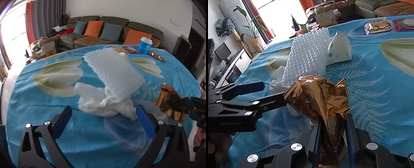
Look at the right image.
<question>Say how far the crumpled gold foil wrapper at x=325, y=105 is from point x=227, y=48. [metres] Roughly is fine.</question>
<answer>About 3.36 metres.</answer>
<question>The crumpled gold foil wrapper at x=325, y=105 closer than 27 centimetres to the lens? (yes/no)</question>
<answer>Yes.</answer>
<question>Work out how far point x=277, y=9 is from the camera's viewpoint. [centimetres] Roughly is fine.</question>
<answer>About 358 centimetres.</answer>
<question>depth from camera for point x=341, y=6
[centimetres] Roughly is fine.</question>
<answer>About 208 centimetres.</answer>
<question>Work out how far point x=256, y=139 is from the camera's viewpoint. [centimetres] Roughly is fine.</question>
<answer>About 20 centimetres.</answer>
